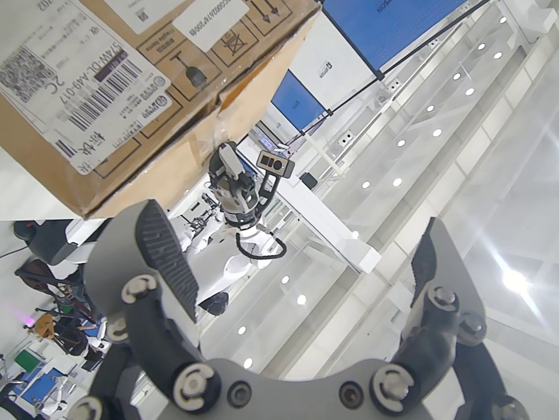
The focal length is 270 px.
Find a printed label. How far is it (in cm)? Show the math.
Location: (79, 84)
Opposite edges: (17, 109), (103, 23)
Span in the image = sqrt((103 - 17)^2 + (109 - 23)^2) = 122 px
True span ≈ 7.2 cm
Depth = focal length * true span / span in the image = 270 * 7.2 / 122 = 15.9 cm
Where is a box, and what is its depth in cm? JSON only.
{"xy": [125, 45], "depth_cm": 15.8}
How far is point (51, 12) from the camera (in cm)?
14.5
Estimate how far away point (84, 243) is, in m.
1.94
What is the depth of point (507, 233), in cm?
441.6
